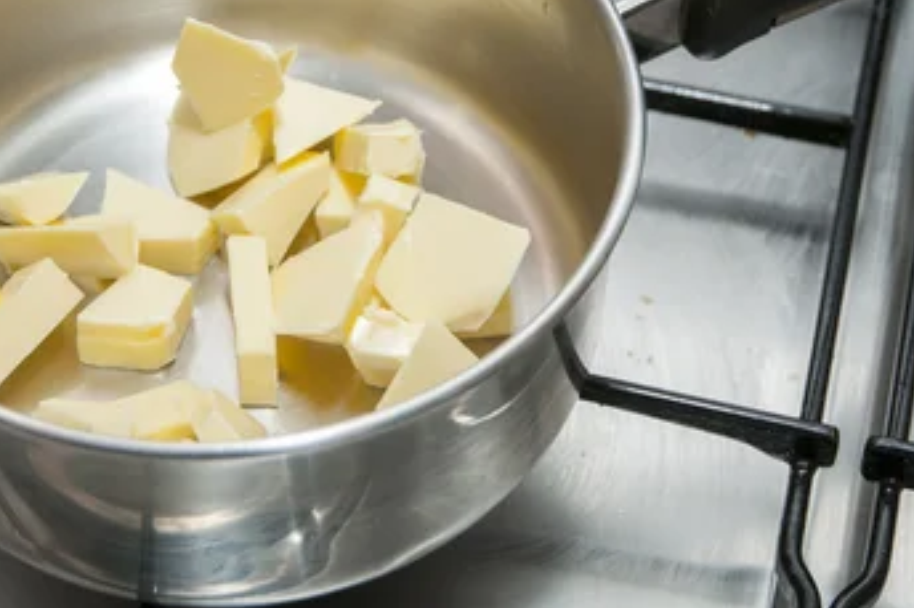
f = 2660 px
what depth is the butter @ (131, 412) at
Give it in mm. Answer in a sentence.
Seen from the camera, the butter @ (131, 412) lies at a depth of 536 mm.
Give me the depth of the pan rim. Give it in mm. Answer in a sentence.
From where the picture was taken, the pan rim is about 477 mm away.
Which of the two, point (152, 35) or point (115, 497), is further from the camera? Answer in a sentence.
Between point (152, 35) and point (115, 497), the more distant from the lens is point (152, 35).
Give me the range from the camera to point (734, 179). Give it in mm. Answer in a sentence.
Measured from the camera, point (734, 179) is 618 mm away.
